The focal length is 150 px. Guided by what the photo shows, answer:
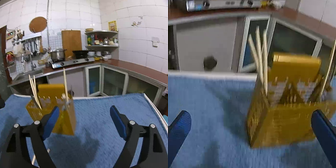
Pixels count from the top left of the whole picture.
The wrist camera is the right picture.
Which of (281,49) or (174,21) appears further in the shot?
(281,49)

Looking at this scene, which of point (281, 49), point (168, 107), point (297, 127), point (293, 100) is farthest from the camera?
point (281, 49)

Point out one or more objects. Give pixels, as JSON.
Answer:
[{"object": "single chopstick", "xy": [330, 64]}]

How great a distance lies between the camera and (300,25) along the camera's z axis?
3.735 ft

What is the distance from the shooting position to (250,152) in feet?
0.901

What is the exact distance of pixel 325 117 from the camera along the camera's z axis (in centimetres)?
9.6

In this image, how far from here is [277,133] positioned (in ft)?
0.834

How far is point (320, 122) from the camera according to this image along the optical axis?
96 mm

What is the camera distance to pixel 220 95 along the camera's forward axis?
379mm

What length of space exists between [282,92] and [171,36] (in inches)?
33.50

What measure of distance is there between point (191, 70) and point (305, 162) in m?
1.084

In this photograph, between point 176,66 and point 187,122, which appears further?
point 176,66

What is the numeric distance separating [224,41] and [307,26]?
71.5cm

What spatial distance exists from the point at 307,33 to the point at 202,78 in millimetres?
1007

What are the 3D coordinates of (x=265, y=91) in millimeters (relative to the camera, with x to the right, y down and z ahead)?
(23, 12, 244)

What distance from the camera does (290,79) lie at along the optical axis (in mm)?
279

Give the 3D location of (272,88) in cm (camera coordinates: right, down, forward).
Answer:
(3.9, 0.8, 28.5)

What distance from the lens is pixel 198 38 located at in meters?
1.014
